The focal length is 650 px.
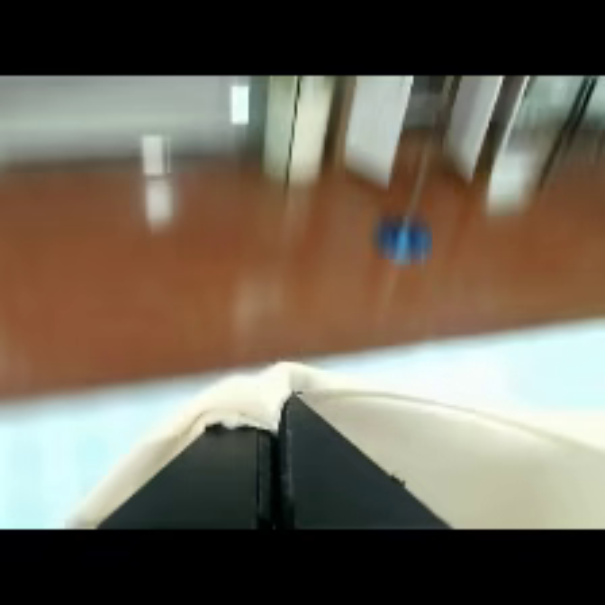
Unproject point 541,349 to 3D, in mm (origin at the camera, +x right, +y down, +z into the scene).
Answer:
(407, 58, 1016)

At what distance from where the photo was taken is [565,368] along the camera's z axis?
3.256 feet

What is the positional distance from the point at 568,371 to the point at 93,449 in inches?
27.56

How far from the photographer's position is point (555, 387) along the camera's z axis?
95.8cm

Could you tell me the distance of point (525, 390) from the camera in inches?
37.31

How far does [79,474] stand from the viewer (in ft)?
2.447

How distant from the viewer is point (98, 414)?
0.816m

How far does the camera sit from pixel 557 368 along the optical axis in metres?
0.990

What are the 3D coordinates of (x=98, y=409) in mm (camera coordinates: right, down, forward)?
(-233, 122, 823)

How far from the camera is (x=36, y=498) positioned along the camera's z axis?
2.350ft

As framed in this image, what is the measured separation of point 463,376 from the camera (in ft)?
3.123

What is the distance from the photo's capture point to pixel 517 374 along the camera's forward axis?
38.18 inches

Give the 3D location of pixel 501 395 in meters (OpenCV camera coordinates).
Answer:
(0.315, 0.119, 0.933)
